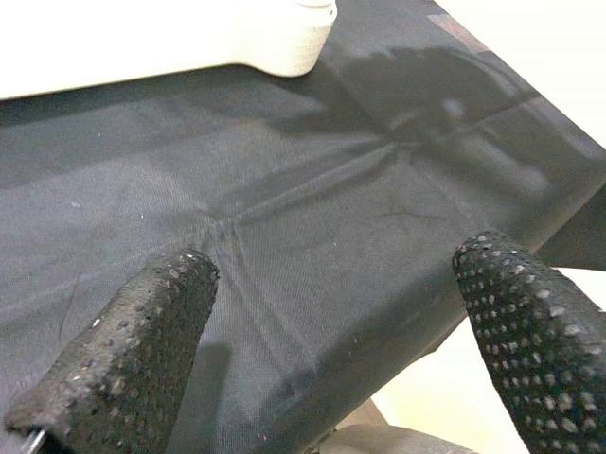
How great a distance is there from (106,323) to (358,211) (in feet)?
0.476

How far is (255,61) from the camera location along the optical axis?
226 millimetres

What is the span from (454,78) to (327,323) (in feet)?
0.815

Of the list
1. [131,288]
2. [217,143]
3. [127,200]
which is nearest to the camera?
[131,288]

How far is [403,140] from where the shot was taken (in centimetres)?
24.1

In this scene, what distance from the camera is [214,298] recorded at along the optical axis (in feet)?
0.362

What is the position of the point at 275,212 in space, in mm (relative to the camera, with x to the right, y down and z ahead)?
(-15, -7, 178)

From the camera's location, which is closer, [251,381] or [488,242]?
[488,242]

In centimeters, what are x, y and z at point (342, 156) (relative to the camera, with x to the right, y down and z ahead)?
(2.0, -3.9, 21.4)

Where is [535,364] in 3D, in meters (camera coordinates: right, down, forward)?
(0.039, 0.024, 0.066)

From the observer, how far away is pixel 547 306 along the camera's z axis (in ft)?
0.215

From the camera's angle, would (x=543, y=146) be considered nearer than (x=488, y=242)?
No

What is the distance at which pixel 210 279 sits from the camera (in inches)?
3.96

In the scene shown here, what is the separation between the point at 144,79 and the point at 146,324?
0.563 ft

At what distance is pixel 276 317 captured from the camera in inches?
5.89

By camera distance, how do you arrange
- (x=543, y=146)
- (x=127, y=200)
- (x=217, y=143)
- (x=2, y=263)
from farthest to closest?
(x=543, y=146) > (x=217, y=143) > (x=127, y=200) > (x=2, y=263)

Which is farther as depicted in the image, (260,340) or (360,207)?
(360,207)

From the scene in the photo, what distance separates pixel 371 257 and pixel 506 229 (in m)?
0.098

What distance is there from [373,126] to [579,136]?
0.667ft

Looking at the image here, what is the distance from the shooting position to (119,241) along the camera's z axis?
14.6cm

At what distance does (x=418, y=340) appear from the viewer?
177 mm
